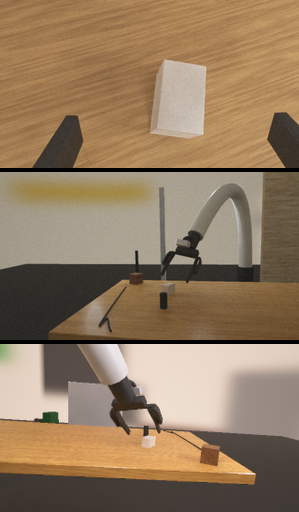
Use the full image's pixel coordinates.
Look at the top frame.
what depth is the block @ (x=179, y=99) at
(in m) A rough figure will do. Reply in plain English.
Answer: Along the camera's viewing axis, the block @ (x=179, y=99) is 0.15 m out.
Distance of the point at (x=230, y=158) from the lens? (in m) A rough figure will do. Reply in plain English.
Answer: The distance between the lens and the point at (x=230, y=158) is 0.18 m.
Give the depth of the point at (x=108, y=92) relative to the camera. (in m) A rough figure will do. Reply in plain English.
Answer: Judging by eye, the point at (x=108, y=92) is 0.18 m from the camera.
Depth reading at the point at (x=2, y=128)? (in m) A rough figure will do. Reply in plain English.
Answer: The range from the camera to the point at (x=2, y=128) is 0.17 m.
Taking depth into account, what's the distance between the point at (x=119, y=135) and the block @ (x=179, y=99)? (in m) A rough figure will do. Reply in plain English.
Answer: distance from the point at (x=119, y=135) to the block @ (x=179, y=99) is roughly 0.06 m
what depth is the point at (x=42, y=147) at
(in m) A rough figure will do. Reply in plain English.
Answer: Judging by eye, the point at (x=42, y=147) is 0.16 m from the camera.
